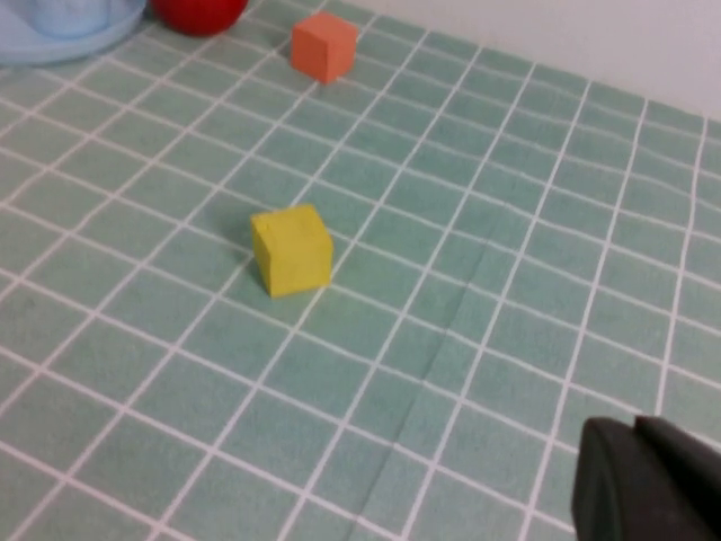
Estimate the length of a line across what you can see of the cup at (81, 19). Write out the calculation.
True size ≈ 5.8 cm
Opposite edges: (32, 19), (109, 19)
Apparent size = 109 − 32 = 77 px
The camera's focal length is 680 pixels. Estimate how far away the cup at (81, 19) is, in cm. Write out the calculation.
Distance = focal length × true size ÷ apparent size = 680 × 5.8 ÷ 77 = 51.2 cm
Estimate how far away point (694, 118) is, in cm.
58.0
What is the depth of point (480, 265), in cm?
43.4
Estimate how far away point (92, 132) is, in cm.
47.9
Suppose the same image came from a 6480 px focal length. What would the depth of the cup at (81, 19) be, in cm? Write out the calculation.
Distance = focal length × true size ÷ apparent size = 6480 × 5.8 ÷ 77 = 488.1 cm
